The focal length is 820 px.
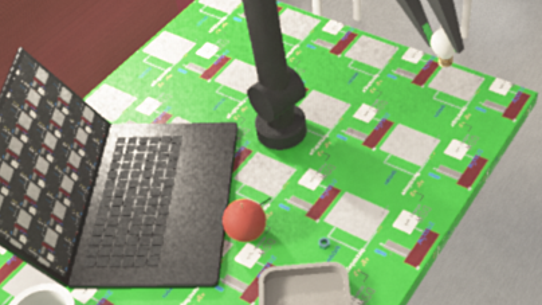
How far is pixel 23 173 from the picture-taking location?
1204mm

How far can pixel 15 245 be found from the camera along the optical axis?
114.2 cm

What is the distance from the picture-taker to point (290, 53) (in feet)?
4.974

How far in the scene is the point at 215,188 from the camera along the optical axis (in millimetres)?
1292

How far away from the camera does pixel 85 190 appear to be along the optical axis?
1.299 meters

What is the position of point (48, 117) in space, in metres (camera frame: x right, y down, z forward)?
(-0.346, -0.054, 1.293)

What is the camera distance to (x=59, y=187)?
1255mm

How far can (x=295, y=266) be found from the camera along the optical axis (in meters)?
1.165

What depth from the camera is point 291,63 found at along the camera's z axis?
1.495 meters

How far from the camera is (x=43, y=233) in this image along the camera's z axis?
1.193 meters
